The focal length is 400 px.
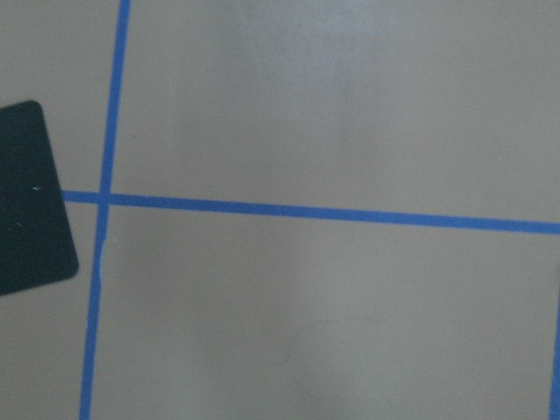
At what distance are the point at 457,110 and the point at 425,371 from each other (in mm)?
221

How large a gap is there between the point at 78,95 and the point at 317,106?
0.204 metres

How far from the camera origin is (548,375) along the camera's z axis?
13.36 inches

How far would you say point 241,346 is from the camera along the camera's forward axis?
0.345 metres

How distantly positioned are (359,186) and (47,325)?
0.293 m

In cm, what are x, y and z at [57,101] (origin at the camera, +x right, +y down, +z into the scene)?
(-19.1, -9.2, 34.6)

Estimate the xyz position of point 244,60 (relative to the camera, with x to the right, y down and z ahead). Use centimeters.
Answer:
(-3.0, -12.5, 34.1)

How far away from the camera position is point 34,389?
0.349 metres

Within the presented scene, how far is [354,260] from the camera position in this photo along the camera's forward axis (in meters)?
0.341

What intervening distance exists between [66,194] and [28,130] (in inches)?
2.51

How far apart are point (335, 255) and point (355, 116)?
4.63 inches

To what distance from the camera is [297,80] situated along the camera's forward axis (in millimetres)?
340

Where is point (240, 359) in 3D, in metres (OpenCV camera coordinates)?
(-0.034, 0.129, 0.345)

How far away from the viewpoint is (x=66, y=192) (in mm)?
346

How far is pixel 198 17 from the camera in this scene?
1.121ft

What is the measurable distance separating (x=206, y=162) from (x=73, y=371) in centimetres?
21.4

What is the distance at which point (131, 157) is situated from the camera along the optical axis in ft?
1.130

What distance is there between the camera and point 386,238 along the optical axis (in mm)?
340
